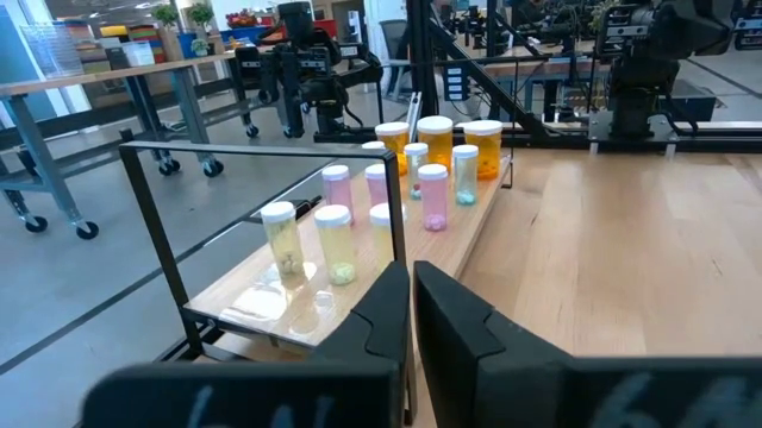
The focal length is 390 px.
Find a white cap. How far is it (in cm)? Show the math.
Position in the image: (331, 215)
Edges: (314, 215), (350, 215)
Apparent span = 350 - 314 = 36 px
Real span ≈ 2.7 cm
Depth = focal length × real span / apparent span = 390 × 2.7 / 36 = 29.2 cm
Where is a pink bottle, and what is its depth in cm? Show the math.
Position in the image: (432, 172)
Edges: (432, 164), (432, 231)
Apparent span = 231 - 164 = 67 px
Real span ≈ 6.6 cm
Depth = focal length × real span / apparent span = 390 × 6.6 / 67 = 38.4 cm
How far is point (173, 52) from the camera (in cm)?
327.7
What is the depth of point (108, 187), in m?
3.00
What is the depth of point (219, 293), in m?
0.32
